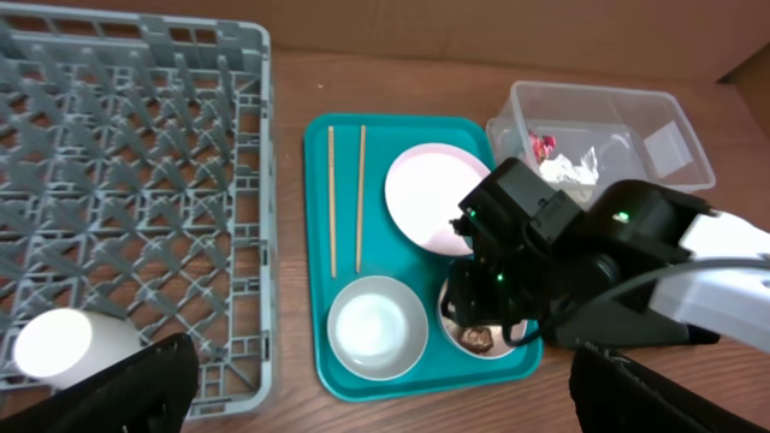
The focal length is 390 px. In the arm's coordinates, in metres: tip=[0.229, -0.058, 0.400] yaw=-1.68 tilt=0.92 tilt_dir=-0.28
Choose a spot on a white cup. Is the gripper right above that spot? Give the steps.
White cup: at (73, 342)
Where the gripper would land: (304, 390)
Gap right in the image ≈ -0.202 m
Gap up in the image ≈ 0.031 m
Image right, in the arm's axes = (cos(yaw), sin(yaw)) = (cos(-1.68), sin(-1.68)) = (-0.109, -0.994)
Image up, in the arm's axes = (-sin(yaw), cos(yaw)) = (0.994, -0.109)
Move = gap right × image right + gap up × image up = -0.202 × (-0.109, -0.994) + 0.031 × (0.994, -0.109) = (0.053, 0.197) m
Goal = tip + move = (0.229, -0.058) + (0.053, 0.197) = (0.282, 0.139) m
Distance to move = √(0.053² + 0.197²) = 0.204 m
Lined up (within 0.02 m)? 0.204 ≥ 0.02, so no
